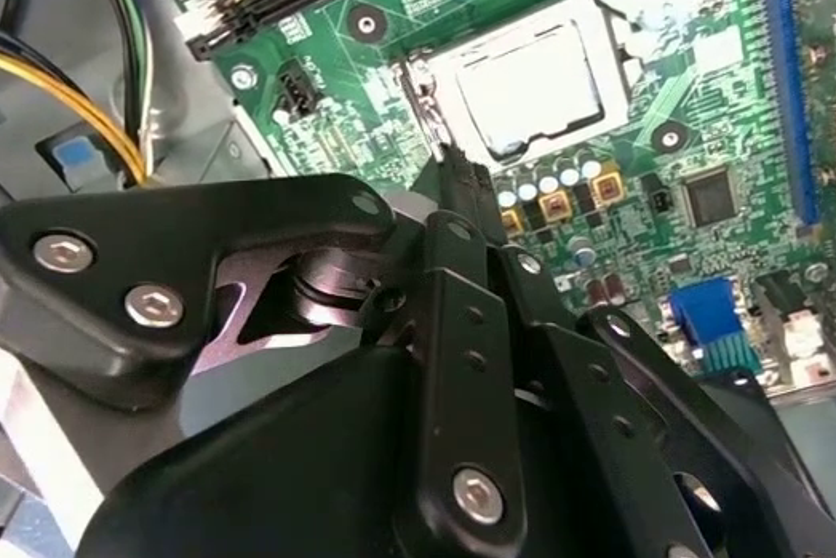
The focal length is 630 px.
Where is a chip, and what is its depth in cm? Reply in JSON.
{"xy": [710, 192], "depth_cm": 22.0}
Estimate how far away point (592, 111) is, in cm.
20.2
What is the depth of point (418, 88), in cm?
20.1
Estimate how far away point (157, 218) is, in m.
0.09
